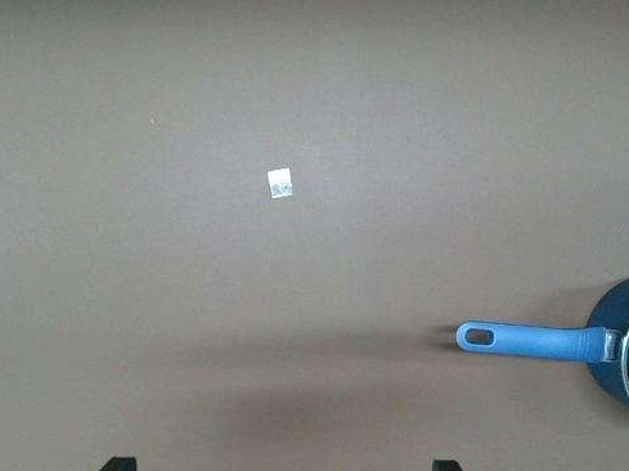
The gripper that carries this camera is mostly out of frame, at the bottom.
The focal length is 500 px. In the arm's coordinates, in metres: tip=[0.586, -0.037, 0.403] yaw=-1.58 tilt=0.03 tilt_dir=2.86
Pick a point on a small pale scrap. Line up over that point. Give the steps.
Small pale scrap: at (278, 178)
Going straight down, the gripper lands at: (311, 294)
Gap right in the picture ≈ -0.035 m
Gap up in the picture ≈ 0.132 m
Picture right, in the arm's axes = (cos(yaw), sin(yaw)) = (cos(-1.58), sin(-1.58)) = (-0.009, -1.000)
Picture up, in the arm's axes = (-sin(yaw), cos(yaw)) = (1.000, -0.009)
Move = gap right × picture right + gap up × picture up = -0.035 × (-0.009, -1.000) + 0.132 × (1.000, -0.009) = (0.132, 0.034) m
New position = tip + move = (0.586, -0.037) + (0.132, 0.034) = (0.718, -0.003) m
Distance to move = √(0.132² + 0.034²) = 0.136 m
Already lined up (within 0.02 m)? 0.136 ≥ 0.02, so no
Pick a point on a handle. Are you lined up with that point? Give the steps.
Handle: at (498, 339)
Going straight down, the gripper lands at: (311, 294)
Gap right in the picture ≈ 0.181 m
Gap up in the picture ≈ -0.033 m
Picture right, in the arm's axes = (cos(yaw), sin(yaw)) = (cos(-1.58), sin(-1.58)) = (-0.009, -1.000)
Picture up, in the arm's axes = (-sin(yaw), cos(yaw)) = (1.000, -0.009)
Move = gap right × picture right + gap up × picture up = 0.181 × (-0.009, -1.000) + (-0.033) × (1.000, -0.009) = (-0.035, -0.181) m
New position = tip + move = (0.586, -0.037) + (-0.035, -0.181) = (0.551, -0.218) m
Distance to move = √((-0.035)² + (-0.181)²) = 0.184 m
Lined up (within 0.02 m)? 0.184 ≥ 0.02, so no
